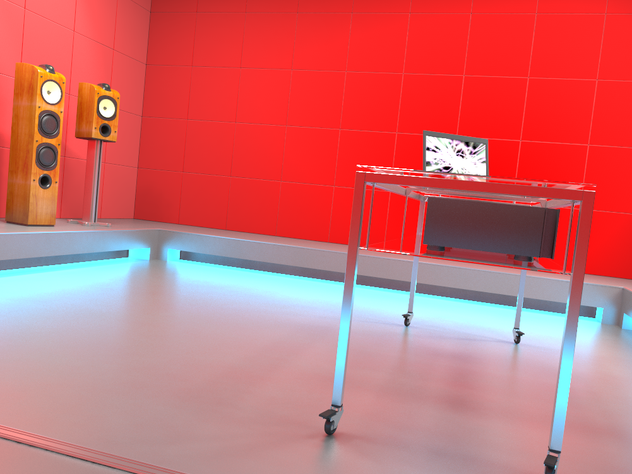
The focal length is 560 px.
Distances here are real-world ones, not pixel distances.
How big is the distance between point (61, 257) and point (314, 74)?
259 cm

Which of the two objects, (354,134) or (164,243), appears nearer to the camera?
(164,243)

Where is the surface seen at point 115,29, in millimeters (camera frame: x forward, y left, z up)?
(4944, 1769, 1825)

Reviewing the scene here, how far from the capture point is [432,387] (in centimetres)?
191

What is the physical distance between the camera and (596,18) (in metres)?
4.30

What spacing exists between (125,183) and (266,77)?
167 centimetres

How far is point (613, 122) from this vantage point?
4.28 meters

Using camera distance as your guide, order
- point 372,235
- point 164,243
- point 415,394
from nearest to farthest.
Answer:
point 415,394 → point 164,243 → point 372,235

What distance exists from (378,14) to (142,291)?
124 inches

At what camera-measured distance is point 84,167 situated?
4766 mm

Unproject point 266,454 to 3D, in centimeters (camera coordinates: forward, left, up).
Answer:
(128, 11, -50)

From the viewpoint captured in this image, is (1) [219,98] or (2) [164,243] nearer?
(2) [164,243]

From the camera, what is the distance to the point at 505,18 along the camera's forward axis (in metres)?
4.48

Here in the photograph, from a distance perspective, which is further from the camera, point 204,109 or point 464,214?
point 204,109

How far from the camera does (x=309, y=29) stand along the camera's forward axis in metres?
4.96

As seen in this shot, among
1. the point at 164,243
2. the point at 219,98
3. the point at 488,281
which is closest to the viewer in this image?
the point at 488,281

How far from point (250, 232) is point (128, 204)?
1.27 meters

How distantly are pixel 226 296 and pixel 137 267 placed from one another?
1.07 m

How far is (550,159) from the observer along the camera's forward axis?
174 inches

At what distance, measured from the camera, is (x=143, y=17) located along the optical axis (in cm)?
530

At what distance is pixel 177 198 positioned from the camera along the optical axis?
17.6 feet

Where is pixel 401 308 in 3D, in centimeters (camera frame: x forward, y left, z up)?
(340, -52, -44)

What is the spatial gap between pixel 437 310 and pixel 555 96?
2140 millimetres
